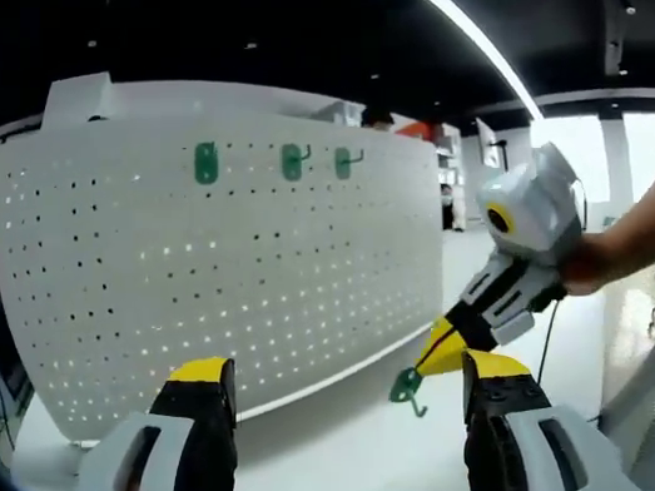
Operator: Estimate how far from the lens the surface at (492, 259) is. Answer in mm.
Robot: 203 mm
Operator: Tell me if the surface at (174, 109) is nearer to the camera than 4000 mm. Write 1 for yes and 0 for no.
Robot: 1
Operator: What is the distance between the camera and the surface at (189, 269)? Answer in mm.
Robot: 251 mm
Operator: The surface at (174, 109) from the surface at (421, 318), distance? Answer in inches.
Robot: 113.8 in
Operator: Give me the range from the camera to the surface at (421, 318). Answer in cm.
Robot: 48.3 cm
